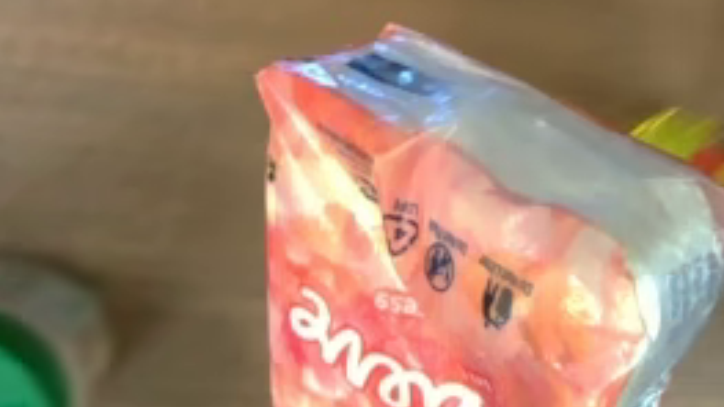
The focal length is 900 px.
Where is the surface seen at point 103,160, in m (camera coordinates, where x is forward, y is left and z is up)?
(0.355, 0.093, 0.016)

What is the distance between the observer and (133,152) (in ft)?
1.165

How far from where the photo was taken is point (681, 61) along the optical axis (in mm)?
359

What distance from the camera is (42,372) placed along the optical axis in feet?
0.955

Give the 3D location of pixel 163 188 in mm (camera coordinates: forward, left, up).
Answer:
(358, 72, 6)

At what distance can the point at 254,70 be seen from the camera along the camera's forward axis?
13.82 inches

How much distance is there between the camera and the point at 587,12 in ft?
1.159

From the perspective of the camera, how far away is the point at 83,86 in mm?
349

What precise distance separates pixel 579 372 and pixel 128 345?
0.310 m

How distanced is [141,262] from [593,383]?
30.1 centimetres

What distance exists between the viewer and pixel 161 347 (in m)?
0.370

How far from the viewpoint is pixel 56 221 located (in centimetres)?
35.9

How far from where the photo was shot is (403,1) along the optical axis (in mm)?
349

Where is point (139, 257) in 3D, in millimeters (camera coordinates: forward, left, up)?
(363, 81, -20)
